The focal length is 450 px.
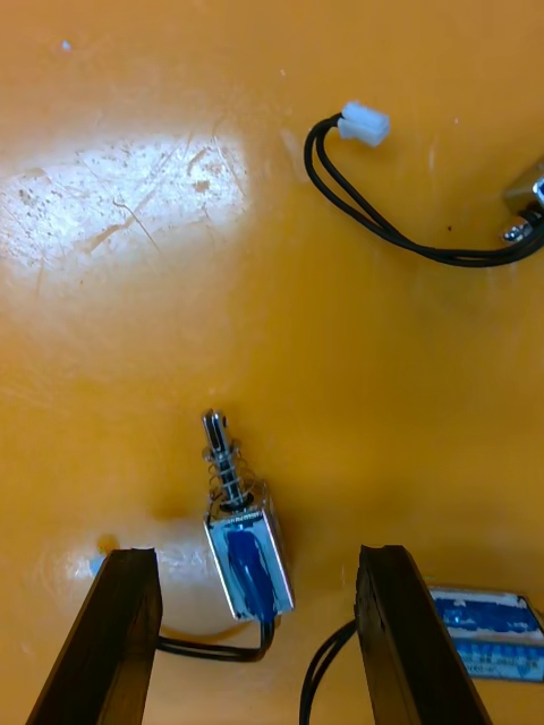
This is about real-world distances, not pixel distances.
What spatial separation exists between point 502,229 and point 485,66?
3.4 cm

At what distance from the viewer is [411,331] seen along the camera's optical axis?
4.12 inches

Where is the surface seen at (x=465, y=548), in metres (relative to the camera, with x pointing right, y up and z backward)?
(0.054, -0.052, -0.117)

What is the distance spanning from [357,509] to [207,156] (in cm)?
9.3

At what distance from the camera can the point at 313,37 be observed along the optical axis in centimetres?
9.2

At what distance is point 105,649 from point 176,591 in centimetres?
5.0

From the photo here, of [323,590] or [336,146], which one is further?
[323,590]

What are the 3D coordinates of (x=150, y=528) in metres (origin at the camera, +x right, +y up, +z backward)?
(-0.029, -0.047, -0.118)

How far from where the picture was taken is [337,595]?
0.397 ft

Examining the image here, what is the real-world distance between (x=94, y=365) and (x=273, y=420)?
46mm

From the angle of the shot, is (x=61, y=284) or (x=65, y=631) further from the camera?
(x=65, y=631)

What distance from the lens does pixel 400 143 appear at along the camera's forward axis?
96 mm

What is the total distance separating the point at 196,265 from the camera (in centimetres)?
10.3

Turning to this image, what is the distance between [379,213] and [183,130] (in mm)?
47

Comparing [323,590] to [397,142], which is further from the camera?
[323,590]

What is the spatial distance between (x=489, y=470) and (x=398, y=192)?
0.072 metres

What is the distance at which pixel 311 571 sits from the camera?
0.392ft

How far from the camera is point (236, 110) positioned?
0.095m

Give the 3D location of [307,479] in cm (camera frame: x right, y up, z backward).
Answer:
(1.2, -3.3, -11.4)

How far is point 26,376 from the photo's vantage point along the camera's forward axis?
4.31 inches

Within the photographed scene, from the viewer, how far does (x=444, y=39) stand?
9.1 centimetres
